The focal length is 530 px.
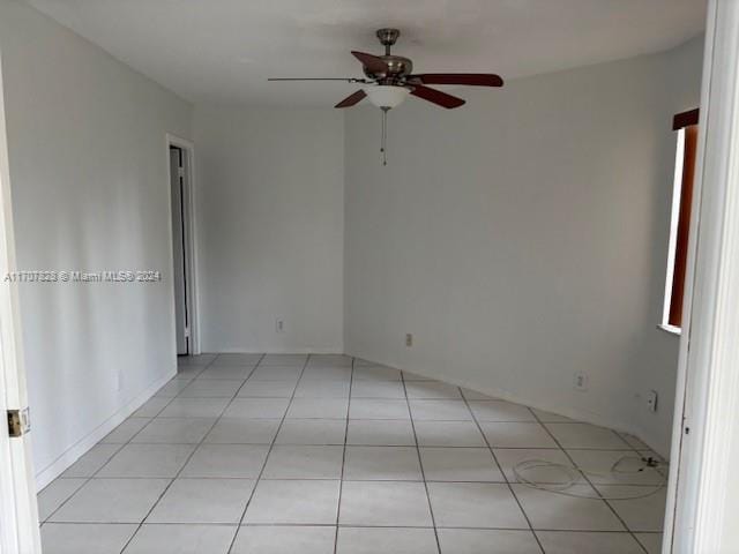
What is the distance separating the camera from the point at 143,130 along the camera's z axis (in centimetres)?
402

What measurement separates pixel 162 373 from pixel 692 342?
4193 mm

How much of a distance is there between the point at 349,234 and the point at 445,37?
2.51 meters

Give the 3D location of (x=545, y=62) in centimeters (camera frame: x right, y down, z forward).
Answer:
(116, -141, 347)

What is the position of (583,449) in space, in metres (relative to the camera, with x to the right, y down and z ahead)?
(1.33, 1.07, 3.27)

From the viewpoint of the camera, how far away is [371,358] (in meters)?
5.21

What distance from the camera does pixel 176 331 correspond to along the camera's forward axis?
202 inches

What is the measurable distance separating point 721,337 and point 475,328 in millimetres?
3306

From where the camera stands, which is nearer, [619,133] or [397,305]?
[619,133]

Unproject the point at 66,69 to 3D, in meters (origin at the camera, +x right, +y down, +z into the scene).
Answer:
(-1.70, -1.16, 2.95)

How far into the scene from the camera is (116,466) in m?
3.01

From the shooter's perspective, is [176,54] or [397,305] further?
[397,305]

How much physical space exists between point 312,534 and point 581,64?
3.25 meters

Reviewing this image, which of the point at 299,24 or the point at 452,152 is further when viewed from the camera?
the point at 452,152

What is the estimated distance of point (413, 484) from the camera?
2.85m

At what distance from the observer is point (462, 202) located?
4.29 metres

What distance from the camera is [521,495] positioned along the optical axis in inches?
107

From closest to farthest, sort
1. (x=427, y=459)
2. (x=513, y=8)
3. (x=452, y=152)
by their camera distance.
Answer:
(x=513, y=8) < (x=427, y=459) < (x=452, y=152)

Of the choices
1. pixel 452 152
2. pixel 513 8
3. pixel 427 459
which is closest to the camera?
pixel 513 8

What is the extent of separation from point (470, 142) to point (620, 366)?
6.58 feet

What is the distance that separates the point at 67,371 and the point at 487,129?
330 cm

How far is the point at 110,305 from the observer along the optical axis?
3512 mm

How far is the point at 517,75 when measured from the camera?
3.82m
